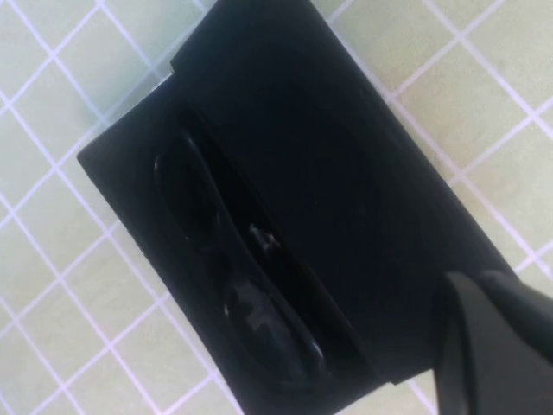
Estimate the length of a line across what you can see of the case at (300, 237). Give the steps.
Physical span ≈ 17.0 cm
Endpoints: (173, 69), (406, 378)
Span in the image = √((406 - 173)² + (378 - 69)²) = 387 px
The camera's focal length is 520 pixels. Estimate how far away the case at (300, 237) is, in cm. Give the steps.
Distance from the camera = focal length × physical span / span in the image = 520 × 17.0 / 387 = 22.8 cm
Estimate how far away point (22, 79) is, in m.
0.299
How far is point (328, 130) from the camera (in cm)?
21.4
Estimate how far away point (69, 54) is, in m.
0.289
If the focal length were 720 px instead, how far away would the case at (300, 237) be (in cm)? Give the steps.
Distance from the camera = focal length × physical span / span in the image = 720 × 17.0 / 387 = 31.6 cm
